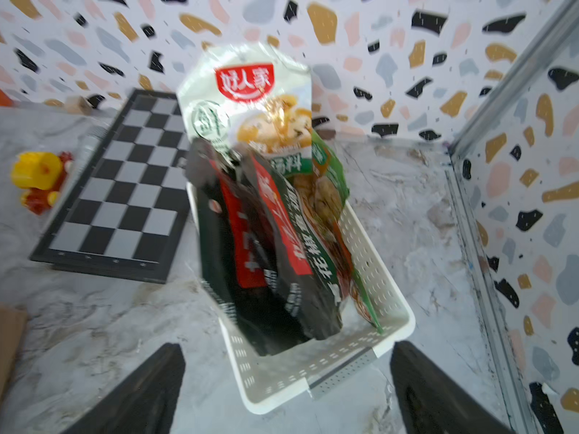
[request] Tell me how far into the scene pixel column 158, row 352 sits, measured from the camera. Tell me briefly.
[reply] I'd estimate 0.085 m.
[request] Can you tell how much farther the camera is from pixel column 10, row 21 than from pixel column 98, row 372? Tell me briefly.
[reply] About 0.101 m further away.
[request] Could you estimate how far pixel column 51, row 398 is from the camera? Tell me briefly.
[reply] It's roughly 0.305 m from the lens.
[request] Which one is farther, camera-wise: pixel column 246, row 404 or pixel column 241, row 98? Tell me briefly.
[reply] Pixel column 241, row 98 is further away.
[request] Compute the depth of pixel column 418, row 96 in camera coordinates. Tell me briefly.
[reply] I'd estimate 0.470 m.
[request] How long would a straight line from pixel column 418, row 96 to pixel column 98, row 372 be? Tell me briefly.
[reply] My estimate is 0.665 m.
